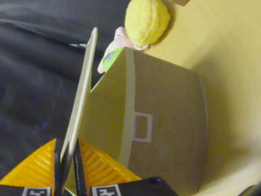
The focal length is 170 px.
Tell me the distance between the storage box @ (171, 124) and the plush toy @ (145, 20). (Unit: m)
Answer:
Estimated: 0.329 m.
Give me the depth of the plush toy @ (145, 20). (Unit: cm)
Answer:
Roughly 41.1 cm.
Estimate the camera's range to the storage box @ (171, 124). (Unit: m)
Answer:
It's roughly 0.218 m from the lens.
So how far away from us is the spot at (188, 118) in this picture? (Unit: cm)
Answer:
About 24.5 cm from the camera.
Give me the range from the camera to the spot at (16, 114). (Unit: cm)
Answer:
Approximately 65.6 cm.
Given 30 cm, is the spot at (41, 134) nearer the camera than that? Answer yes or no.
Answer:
No.
